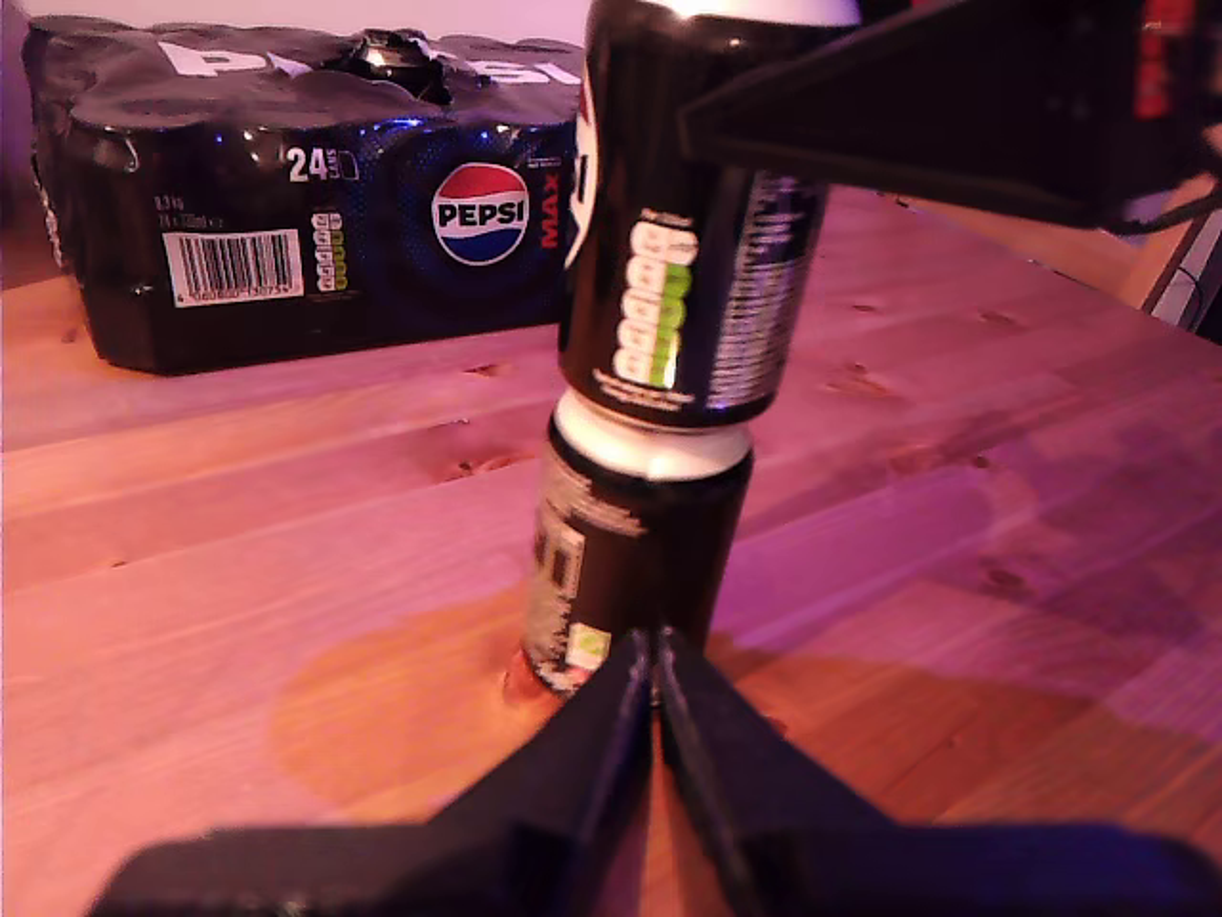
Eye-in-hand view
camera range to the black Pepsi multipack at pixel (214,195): 400 mm
